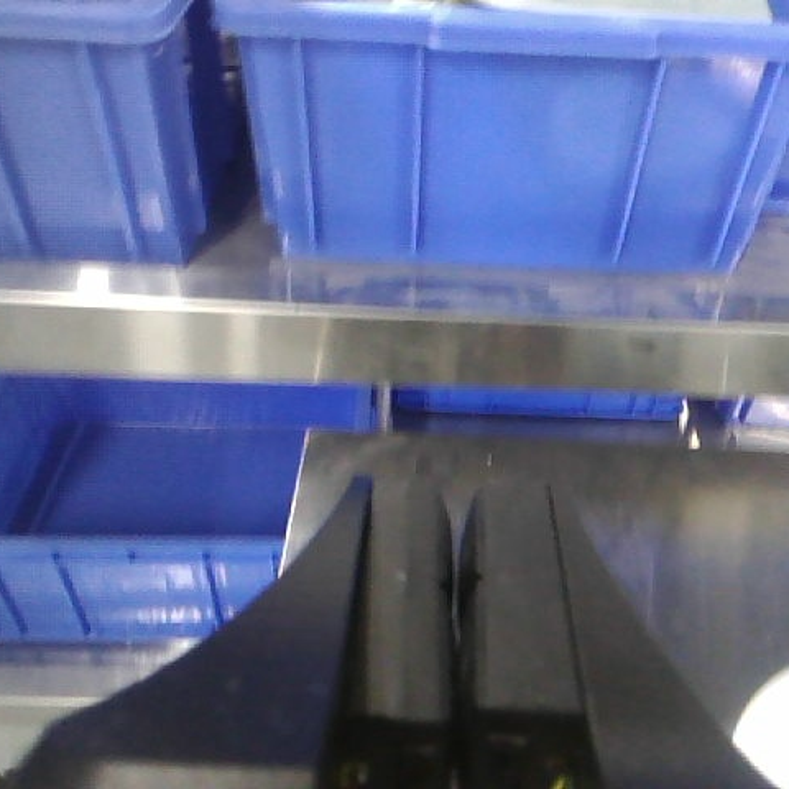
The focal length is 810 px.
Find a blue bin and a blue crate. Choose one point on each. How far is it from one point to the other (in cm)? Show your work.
Blue bin: pixel (81, 122), depth ~ 43.2 cm
Blue crate: pixel (431, 132), depth ~ 42.1 cm
Difference in the image plane ~ 18.4 cm
Depth difference = 43.2 - 42.1 = 1.1 cm
Total distance = sqrt(difference in the image plane**2 + depth difference**2) = sqrt(18.4**2 + 1.1**2) = 18.4 cm
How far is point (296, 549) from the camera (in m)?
0.470
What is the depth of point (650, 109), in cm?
42.4
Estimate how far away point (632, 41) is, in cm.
39.9
